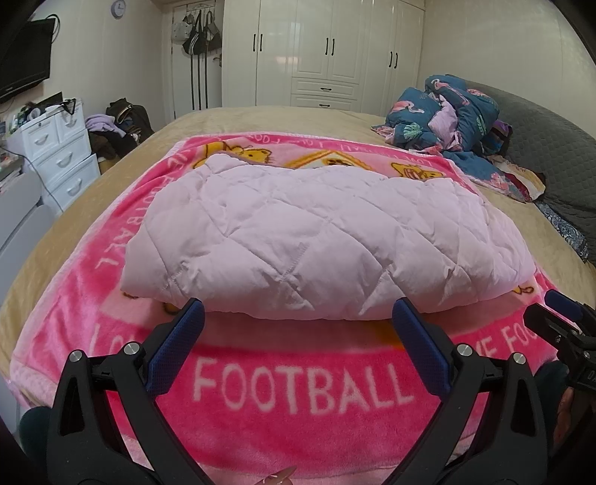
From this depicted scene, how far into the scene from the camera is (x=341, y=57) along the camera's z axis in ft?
6.418

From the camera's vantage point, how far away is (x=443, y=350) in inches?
2.63

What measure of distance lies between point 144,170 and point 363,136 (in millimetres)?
945

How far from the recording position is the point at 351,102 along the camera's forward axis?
2.343m

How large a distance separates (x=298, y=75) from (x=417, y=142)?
6.370 feet

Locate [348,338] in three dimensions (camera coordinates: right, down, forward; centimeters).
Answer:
(5.7, 10.8, 23.9)

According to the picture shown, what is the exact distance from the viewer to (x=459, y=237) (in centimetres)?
24.2

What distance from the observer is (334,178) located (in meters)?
0.311

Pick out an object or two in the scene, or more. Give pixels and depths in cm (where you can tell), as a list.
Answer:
- pale pink quilted padded garment (320, 239): 21.3 cm
- beige bed (283, 123): 105.6 cm
- grey headboard (552, 157)

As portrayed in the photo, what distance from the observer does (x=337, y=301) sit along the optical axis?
8.03 inches

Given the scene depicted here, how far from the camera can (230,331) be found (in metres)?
0.232

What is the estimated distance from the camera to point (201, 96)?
2.551 m

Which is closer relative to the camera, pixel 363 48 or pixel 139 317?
pixel 139 317

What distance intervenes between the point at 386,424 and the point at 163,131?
1.320 metres

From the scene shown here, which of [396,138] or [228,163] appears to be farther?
[396,138]

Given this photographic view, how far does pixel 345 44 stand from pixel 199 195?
2.752m

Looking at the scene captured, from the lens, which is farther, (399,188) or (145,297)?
(399,188)

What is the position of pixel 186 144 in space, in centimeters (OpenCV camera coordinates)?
(-38.4, -33.7, 67.8)
